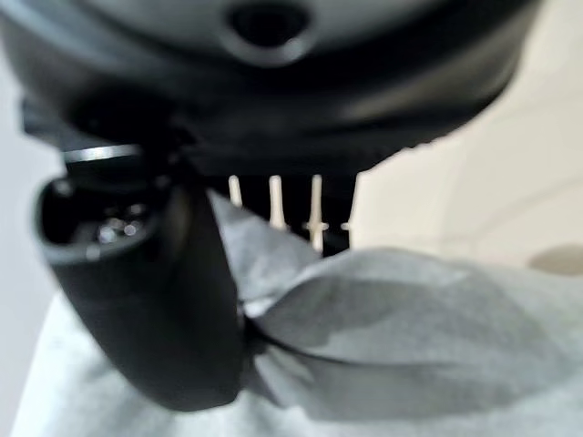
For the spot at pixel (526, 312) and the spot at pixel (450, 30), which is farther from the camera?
spot at pixel (526, 312)
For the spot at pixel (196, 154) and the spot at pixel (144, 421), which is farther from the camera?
spot at pixel (144, 421)
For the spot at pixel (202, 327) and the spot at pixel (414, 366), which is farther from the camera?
spot at pixel (414, 366)
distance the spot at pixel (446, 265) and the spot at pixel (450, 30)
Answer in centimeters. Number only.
12.1
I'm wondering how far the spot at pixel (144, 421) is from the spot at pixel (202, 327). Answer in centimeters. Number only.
9.2
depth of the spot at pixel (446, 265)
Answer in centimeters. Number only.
13.9
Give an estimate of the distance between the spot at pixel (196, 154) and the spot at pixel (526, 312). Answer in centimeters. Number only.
16.1
